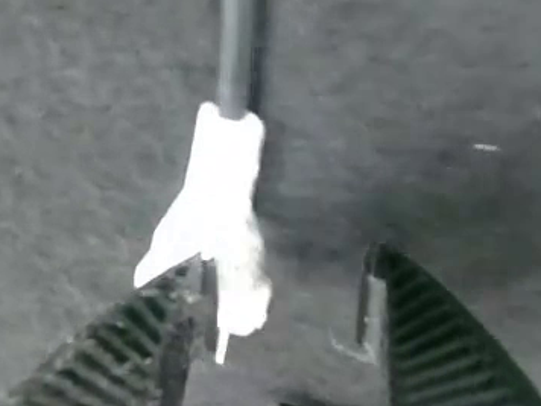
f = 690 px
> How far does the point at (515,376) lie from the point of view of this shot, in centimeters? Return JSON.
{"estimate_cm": 9.7}
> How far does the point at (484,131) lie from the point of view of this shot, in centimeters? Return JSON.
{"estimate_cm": 10.9}
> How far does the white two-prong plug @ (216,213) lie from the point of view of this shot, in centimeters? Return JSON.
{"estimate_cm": 12.3}
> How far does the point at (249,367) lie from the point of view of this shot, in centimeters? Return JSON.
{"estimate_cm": 15.5}
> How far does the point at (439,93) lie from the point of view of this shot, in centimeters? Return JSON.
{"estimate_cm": 10.6}
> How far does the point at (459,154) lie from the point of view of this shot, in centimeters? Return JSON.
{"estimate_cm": 11.2}
